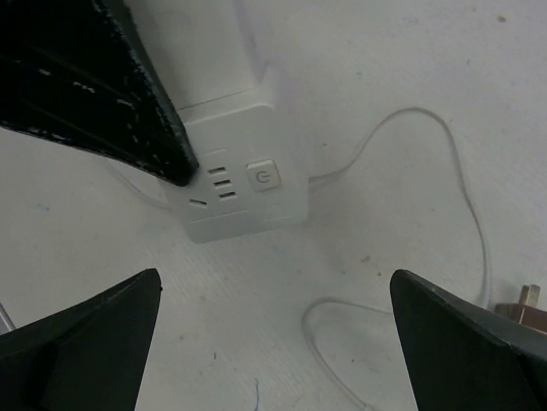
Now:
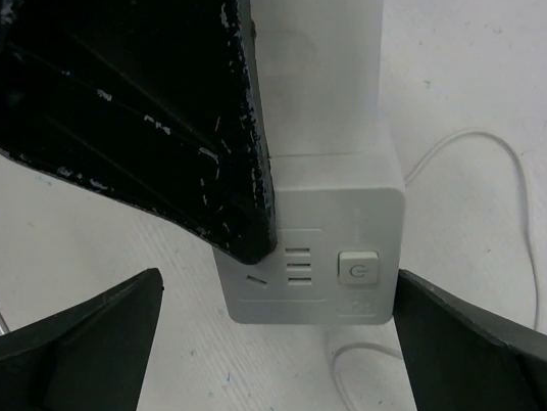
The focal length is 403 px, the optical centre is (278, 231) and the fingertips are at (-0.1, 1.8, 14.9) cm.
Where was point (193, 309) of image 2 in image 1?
[179, 300]
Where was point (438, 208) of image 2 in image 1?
[382, 178]
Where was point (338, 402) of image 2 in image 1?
[314, 365]
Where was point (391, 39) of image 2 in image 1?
[323, 43]
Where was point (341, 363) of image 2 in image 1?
[310, 323]
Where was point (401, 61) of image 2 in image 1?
[334, 60]
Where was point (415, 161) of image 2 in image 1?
[357, 141]
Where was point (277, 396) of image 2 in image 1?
[259, 367]
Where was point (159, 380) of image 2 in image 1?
[154, 367]
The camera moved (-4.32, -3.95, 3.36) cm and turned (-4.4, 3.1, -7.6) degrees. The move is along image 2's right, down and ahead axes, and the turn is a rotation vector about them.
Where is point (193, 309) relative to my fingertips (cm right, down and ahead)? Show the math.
In image 1: (179, 300)
Lens distortion: small
Without the rotation = (179, 300) rotated by (4.4, -3.1, 7.6) degrees = (150, 254)
Disparity in y = 254 - 309 = -55 px
Pixels from centre = 254 - 231 = 23 px
Depth = (focal length × move down - pixels from centre × move ahead) / disparity = (403 × (-3.95) - 23 × 3.36) / (-55) = (-1591.85 - 77.28) / (-55) = -1669.13 / (-55) = 30.3 cm
Right of the camera = (x - centre x) × depth / focal length = (193 - 278) × 30.3 / 403 = -6.4 cm
Down from the camera = (y - centre y) × depth / focal length = (309 - 231) × 30.3 / 403 = 5.9 cm
From the fingertips = (right, down, depth) - fingertips = (-6.4, 5.9, 30.3) - (-0.1, 1.8, 14.9) = (-6.3, 4.1, 15.4) cm
Between the fingers? no
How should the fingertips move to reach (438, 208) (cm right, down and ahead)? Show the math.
In image 1: (382, 178)
Lens distortion: small
Without the rotation = (382, 178) rotated by (4.4, -3.1, 7.6) degrees = (368, 160)
Disparity in x = 368 - 438 = -70 px
Pixels from centre = 368 - 278 = 90 px
Depth = (focal length × move right - pixels from centre × move ahead) / disparity = (403 × (-4.32) - 90 × 3.36) / (-70) = (-1740.96 - 302.4) / (-70) = -2043.36 / (-70) = 29.2 cm
Right of the camera = (x - centre x) × depth / focal length = (438 - 278) × 29.2 / 403 = 11.6 cm
Down from the camera = (y - centre y) × depth / focal length = (208 - 231) × 29.2 / 403 = -1.7 cm
From the fingertips = (right, down, depth) - fingertips = (11.6, -1.7, 29.2) - (-0.1, 1.8, 14.9) = (11.7, -3.5, 14.3) cm
Between the fingers? no
